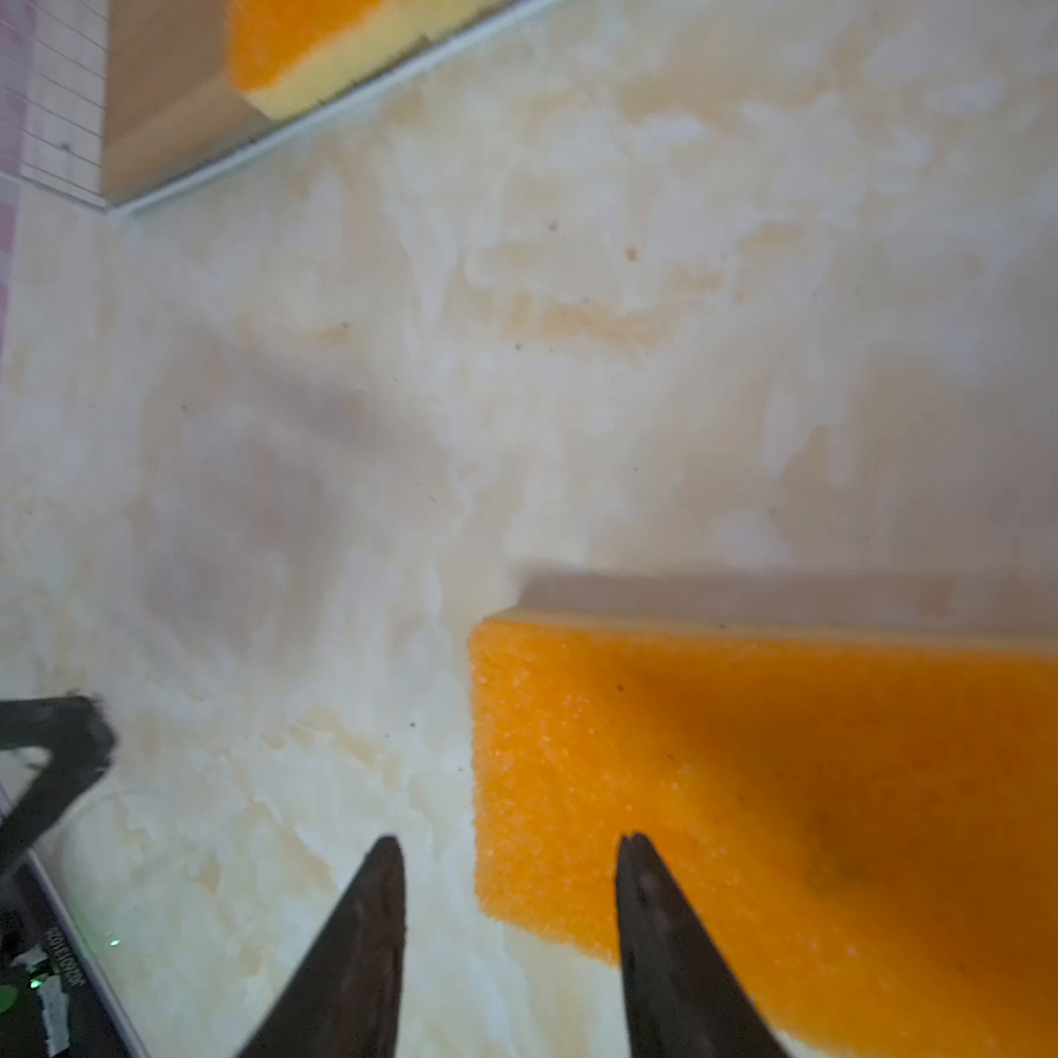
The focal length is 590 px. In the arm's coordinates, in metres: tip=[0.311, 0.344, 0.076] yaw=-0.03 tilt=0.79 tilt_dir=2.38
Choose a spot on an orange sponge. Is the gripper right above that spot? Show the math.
Orange sponge: at (860, 787)
Spot straight below the gripper: (623, 780)
Offset right in the image ≈ 0.046 m
Offset up in the image ≈ 0.008 m
Image right, in the arm's axes = (cos(yaw), sin(yaw)) = (cos(-0.03), sin(-0.03)) = (1.000, -0.030)
Image up, in the arm's axes = (-sin(yaw), cos(yaw)) = (0.030, 1.000)
Move = offset right · image right + offset up · image up = 0.046 · (1.000, -0.030) + 0.008 · (0.030, 1.000) = (0.046, 0.007) m
Goal = tip + move = (0.311, 0.344) + (0.046, 0.007) = (0.357, 0.351) m
Distance to move = √(0.046² + 0.007²) = 0.047 m
Lined up (within 0.02 m)? 0.047 ≥ 0.02, so no
